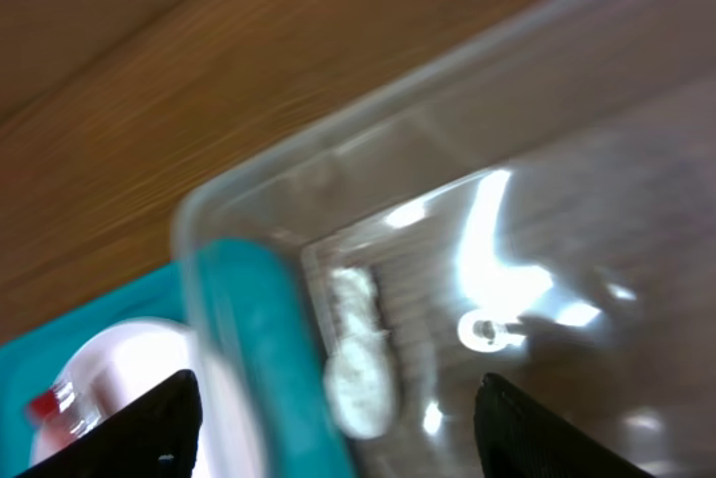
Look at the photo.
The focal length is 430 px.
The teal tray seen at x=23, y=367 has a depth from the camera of 34.9 centimetres.
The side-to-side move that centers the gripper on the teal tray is 25.7 centimetres left.
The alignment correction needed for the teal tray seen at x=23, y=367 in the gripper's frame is 25.7 centimetres left and 17.0 centimetres down.
